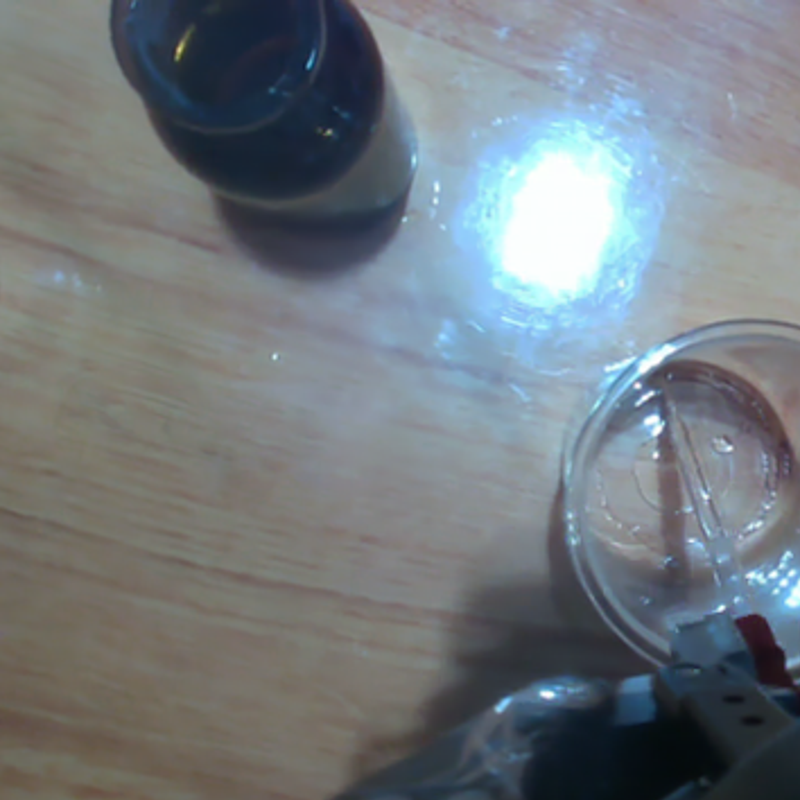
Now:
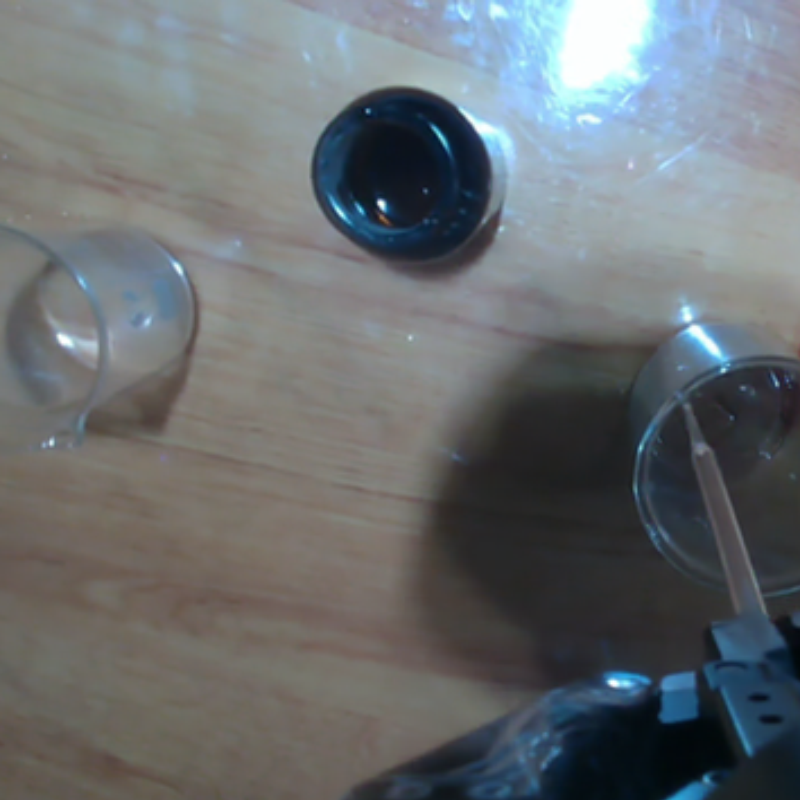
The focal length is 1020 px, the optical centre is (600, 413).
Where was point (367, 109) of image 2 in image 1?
out of view
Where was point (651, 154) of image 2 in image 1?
[604, 138]
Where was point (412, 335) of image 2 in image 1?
[278, 352]
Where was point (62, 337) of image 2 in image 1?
out of view
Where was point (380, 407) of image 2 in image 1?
[226, 449]
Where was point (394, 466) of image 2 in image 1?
[237, 532]
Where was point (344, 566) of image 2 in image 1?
[154, 674]
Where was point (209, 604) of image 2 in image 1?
out of view
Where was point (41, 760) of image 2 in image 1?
out of view
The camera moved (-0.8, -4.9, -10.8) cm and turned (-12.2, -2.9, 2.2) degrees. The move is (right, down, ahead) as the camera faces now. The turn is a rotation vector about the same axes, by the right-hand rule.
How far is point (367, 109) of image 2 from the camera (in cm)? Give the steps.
Same point in image 1: out of view, so can't triangulate
Depth ~ 29.7 cm
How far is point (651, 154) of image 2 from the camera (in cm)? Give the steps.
Same point in image 1: (604, 138)
Lens distortion: small
Without the rotation = (604, 138) rotated by (12.2, 2.9, -2.2) degrees = (643, -115)
Parallax in y = -115 - 154 = -269 px
Pixels from centre = -115 - 413 = -528 px
Depth = (focal length * move down - pixels from centre * move ahead) / parallax = (1020 * (-4.9) - (-528) * (-10.8)) / (-269) = (-4998 - 5702.4) / (-269) = -10700.4 / (-269) = 39.8 cm
